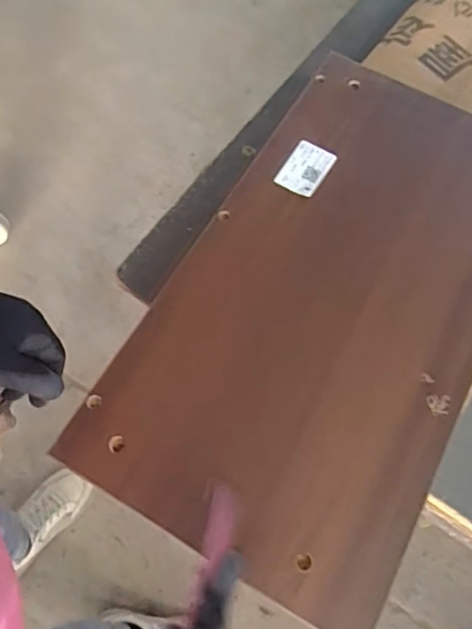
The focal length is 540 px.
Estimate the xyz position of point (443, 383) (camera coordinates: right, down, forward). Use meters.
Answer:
(0.175, 0.058, 0.453)

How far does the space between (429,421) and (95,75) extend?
1588 millimetres

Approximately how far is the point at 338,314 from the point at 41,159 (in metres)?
1.232

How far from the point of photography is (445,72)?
1.982ft

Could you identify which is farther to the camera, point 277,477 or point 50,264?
point 50,264

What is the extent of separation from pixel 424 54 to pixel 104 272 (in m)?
0.896

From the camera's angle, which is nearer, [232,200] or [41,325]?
[41,325]

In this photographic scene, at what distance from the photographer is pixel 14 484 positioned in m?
1.210

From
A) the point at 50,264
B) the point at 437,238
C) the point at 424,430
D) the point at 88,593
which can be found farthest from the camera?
the point at 50,264

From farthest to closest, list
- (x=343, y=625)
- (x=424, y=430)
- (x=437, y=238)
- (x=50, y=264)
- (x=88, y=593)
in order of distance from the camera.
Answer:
(x=50, y=264), (x=88, y=593), (x=437, y=238), (x=424, y=430), (x=343, y=625)

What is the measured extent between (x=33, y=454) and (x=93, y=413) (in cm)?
85.0

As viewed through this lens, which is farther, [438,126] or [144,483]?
[438,126]

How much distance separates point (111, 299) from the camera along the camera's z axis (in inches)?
52.12

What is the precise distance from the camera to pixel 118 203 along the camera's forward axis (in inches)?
56.49

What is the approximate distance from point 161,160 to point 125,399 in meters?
1.141

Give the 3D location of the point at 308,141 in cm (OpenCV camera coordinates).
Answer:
(7.5, -17.8, 53.9)

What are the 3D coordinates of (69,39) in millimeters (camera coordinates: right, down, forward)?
(-507, -839, 1611)

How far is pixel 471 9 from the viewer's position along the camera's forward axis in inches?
25.21

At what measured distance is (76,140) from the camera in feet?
4.823

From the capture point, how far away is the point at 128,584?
1.134 m

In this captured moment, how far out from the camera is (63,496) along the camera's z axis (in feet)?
3.683

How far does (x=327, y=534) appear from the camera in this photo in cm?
42.0

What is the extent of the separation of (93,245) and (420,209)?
3.419 ft
